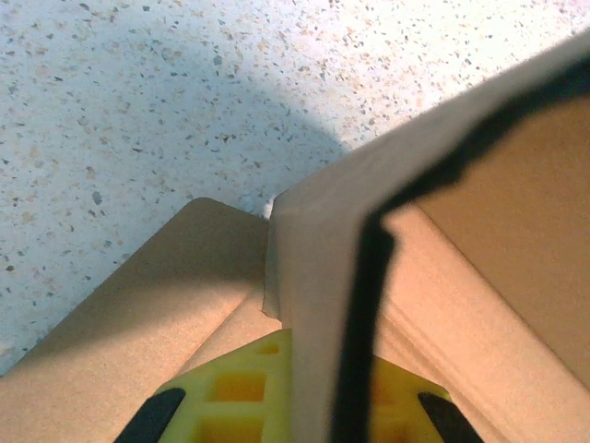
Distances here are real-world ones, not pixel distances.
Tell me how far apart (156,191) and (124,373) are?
7.6 cm

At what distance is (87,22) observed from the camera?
6.20 inches

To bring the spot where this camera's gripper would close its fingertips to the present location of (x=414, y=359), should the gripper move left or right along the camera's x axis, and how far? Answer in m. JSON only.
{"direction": "right", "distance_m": 0.060}

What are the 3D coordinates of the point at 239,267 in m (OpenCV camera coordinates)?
(-0.025, 0.021, 0.160)

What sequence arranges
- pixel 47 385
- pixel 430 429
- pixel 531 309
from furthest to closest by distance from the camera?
pixel 531 309, pixel 47 385, pixel 430 429

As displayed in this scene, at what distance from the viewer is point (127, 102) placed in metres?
0.16

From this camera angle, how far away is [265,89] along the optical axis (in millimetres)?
179

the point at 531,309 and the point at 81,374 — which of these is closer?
the point at 81,374

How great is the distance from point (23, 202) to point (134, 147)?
1.89 inches

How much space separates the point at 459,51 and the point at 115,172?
0.21 metres

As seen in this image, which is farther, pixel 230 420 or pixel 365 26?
pixel 365 26

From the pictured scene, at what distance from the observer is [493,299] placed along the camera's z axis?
20.1cm

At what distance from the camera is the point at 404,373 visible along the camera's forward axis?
0.225 ft

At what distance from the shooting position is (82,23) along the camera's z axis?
0.515ft

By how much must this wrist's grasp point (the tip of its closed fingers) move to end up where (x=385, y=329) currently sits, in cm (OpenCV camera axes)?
(4.5, 2.0, 8.8)

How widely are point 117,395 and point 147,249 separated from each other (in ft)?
0.19

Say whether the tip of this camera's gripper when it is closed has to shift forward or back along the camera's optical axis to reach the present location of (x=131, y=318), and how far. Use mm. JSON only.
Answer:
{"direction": "forward", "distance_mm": 53}

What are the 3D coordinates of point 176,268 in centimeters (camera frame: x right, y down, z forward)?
(-5.1, 2.0, 15.3)

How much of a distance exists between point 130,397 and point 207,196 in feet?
0.29

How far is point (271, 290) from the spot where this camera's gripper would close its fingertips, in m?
0.07

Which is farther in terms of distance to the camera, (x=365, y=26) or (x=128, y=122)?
(x=365, y=26)

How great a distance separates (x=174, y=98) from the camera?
6.50 inches

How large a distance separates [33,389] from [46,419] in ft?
0.04

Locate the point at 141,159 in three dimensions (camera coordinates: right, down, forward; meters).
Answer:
(-0.068, -0.027, 0.158)

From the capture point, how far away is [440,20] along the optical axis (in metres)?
0.22

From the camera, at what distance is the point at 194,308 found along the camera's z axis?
0.15 metres

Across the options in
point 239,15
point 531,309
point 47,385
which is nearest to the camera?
point 47,385
